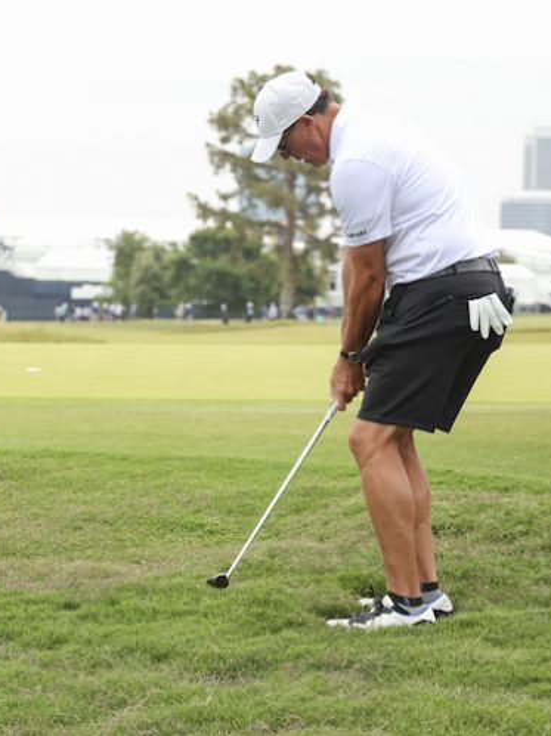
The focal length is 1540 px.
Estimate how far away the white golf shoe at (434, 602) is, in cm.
569.1
